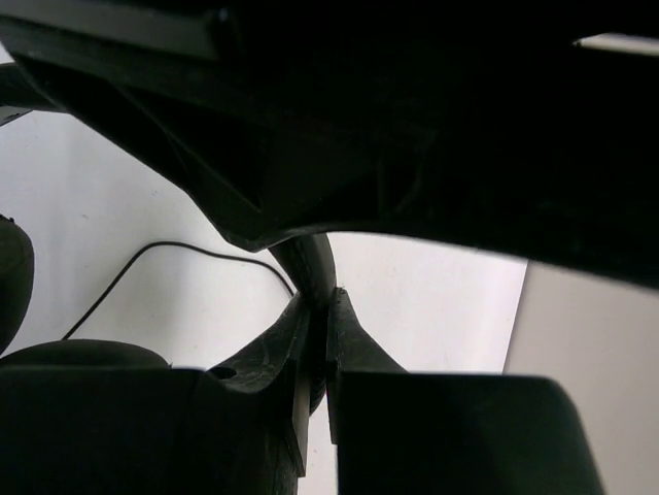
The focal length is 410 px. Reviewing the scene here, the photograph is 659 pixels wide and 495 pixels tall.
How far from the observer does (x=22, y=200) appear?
0.932ft

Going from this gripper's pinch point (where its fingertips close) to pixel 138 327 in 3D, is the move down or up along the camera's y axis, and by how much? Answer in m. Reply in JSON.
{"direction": "down", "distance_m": 0.053}

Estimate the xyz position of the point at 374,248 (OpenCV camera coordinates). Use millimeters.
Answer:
(41, 4, 462)

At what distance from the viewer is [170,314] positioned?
1.182 ft

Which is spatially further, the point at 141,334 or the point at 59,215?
the point at 141,334

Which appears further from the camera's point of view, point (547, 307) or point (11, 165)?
point (547, 307)

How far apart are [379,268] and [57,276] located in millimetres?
312

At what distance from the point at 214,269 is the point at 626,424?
0.546 m

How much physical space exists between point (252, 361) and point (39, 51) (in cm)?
6.5

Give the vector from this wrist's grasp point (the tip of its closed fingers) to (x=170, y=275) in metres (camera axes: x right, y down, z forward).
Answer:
(-0.141, 0.008, 0.202)

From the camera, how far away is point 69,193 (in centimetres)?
29.8

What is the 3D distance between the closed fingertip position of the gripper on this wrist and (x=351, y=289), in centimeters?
31.3

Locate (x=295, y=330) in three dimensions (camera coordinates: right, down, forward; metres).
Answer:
(-0.011, 0.021, 0.098)

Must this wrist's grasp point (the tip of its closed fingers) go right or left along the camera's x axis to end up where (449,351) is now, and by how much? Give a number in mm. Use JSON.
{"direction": "right", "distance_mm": 166}

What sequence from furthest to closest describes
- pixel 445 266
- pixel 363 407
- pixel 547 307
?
pixel 547 307 > pixel 445 266 > pixel 363 407

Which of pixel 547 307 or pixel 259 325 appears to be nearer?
pixel 259 325

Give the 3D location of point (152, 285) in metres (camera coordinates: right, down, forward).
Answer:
(-0.160, 0.035, 0.346)

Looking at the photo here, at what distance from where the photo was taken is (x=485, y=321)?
0.610 metres

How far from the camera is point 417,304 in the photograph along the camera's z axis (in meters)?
0.524

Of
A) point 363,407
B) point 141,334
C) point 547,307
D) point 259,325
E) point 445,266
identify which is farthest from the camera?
point 547,307

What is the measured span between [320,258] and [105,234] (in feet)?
0.875

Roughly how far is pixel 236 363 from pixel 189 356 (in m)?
0.335

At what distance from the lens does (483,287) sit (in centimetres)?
58.5

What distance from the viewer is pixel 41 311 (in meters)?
0.308

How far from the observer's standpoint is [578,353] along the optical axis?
1.864 feet

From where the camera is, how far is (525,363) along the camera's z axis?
63.9cm

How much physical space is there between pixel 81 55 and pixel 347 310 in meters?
0.083
